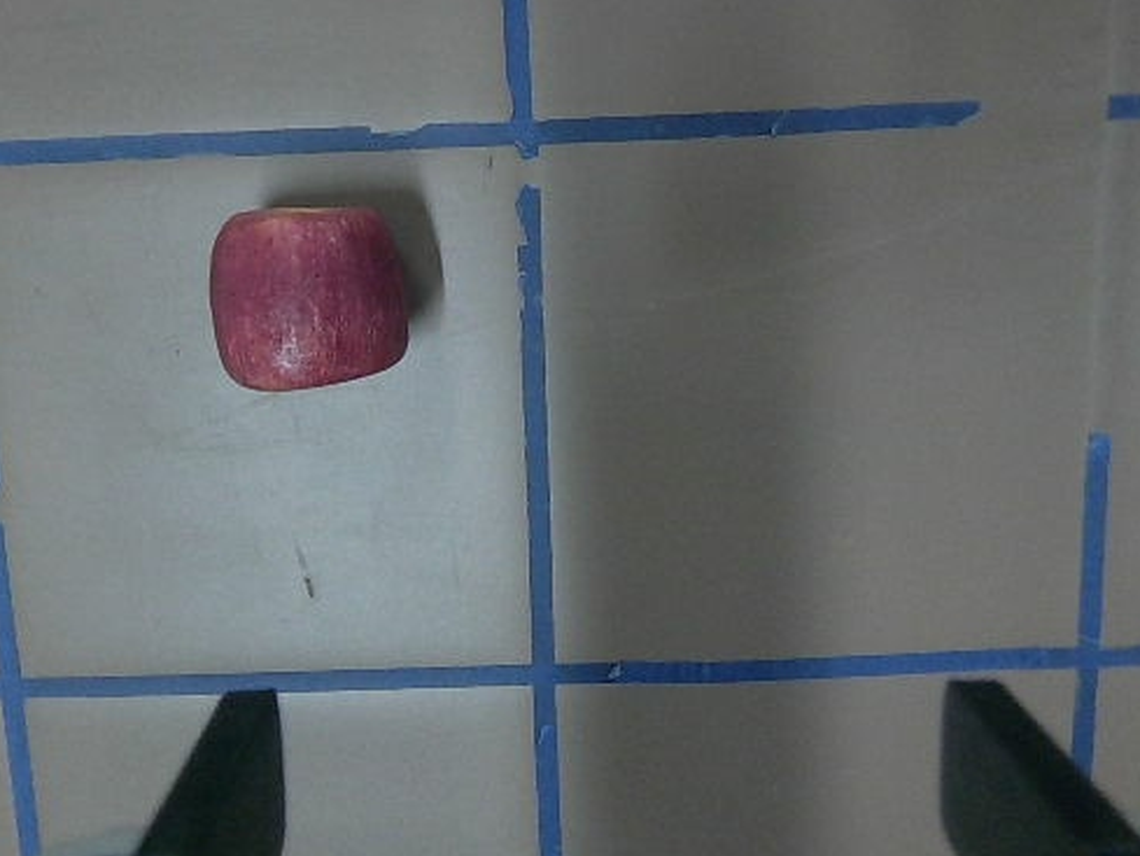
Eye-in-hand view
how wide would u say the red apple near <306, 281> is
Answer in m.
I'd estimate 0.068 m.
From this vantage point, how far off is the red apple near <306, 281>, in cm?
I'd estimate 38.3 cm.
